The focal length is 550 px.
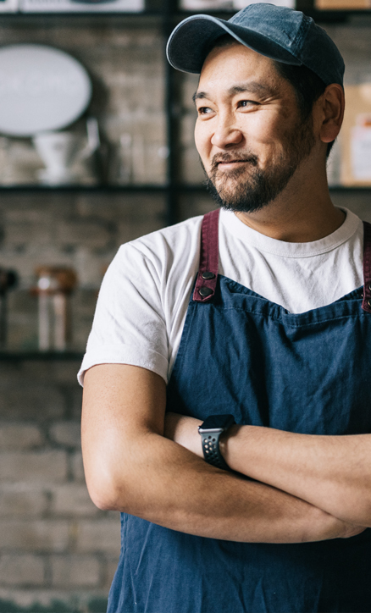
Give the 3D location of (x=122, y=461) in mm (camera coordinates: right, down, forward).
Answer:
(-104, 256, 909)

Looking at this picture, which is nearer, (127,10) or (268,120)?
(268,120)

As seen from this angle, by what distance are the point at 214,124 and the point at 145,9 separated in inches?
56.2

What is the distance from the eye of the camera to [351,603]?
100cm

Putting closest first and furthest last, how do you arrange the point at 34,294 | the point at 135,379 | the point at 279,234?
1. the point at 135,379
2. the point at 279,234
3. the point at 34,294

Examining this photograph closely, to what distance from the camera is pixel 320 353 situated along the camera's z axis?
41.3 inches

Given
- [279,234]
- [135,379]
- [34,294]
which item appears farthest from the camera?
[34,294]

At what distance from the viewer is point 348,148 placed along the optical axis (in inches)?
91.5

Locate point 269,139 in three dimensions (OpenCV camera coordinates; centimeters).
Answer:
(17, -33, 108)

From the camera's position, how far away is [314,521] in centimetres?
89

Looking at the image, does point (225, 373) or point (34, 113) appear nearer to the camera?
point (225, 373)

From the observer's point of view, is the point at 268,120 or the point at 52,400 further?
the point at 52,400

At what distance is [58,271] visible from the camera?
226 centimetres

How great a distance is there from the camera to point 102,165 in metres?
2.38

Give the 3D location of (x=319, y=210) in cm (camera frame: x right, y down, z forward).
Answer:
(29, -21, 120)

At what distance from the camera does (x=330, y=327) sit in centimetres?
107

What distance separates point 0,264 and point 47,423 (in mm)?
740

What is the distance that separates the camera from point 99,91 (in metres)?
2.42

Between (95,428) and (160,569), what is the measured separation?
30 cm

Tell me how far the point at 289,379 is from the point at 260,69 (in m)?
0.60

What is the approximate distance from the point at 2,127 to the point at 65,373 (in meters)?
1.10

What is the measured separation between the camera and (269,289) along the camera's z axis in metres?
1.10

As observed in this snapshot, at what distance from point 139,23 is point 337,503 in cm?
218
